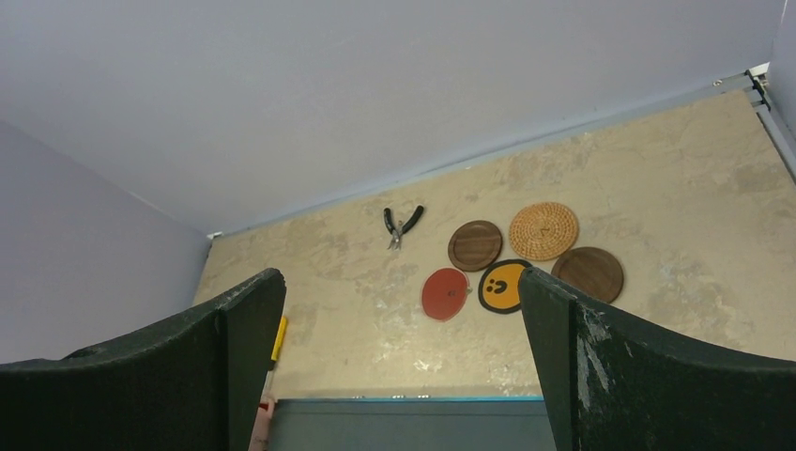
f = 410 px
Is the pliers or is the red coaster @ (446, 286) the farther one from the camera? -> The pliers, I'd say.
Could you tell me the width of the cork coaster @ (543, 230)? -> That'd be about 9.6 centimetres.
